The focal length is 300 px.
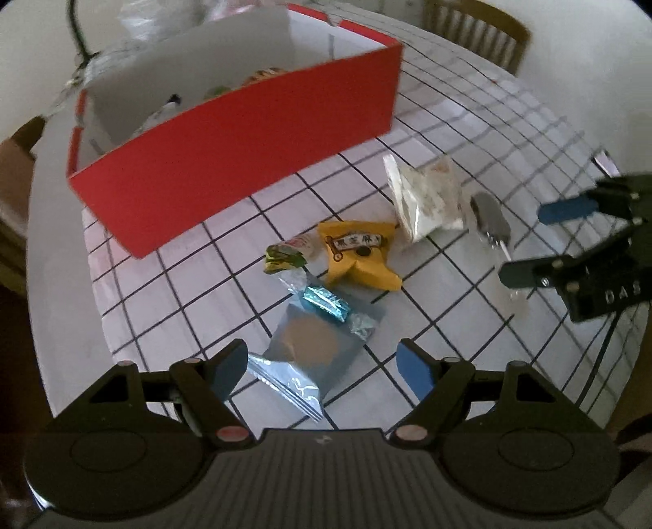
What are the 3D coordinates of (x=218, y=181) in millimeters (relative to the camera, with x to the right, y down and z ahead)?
(-82, -71, 225)

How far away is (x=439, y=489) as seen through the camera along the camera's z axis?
4.1 cm

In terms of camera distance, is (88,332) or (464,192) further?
(464,192)

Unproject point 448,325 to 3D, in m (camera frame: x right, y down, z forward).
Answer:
(0.090, 0.039, 0.203)

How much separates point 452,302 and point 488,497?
0.615 ft

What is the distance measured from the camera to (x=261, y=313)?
213mm

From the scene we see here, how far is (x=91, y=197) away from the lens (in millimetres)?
159

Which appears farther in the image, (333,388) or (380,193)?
(380,193)

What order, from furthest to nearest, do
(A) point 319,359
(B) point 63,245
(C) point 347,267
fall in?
(B) point 63,245 > (C) point 347,267 > (A) point 319,359

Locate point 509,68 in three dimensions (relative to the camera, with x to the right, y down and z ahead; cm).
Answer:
(68.5, -74.4, 77.2)

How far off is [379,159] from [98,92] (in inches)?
13.29

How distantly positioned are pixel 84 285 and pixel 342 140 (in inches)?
11.27

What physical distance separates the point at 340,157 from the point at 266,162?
78 millimetres

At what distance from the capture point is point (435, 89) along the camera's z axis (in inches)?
13.26

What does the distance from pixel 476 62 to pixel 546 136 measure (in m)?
0.211

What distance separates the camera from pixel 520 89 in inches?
14.23

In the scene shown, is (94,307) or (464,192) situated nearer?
(94,307)

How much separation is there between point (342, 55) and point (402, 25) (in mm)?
397

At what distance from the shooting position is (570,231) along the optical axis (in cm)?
23.6

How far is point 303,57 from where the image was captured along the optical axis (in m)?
0.340

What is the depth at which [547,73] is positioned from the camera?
27.22 inches

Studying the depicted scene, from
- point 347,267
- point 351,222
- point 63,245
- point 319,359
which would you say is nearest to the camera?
point 319,359

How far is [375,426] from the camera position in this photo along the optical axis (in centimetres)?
17.5
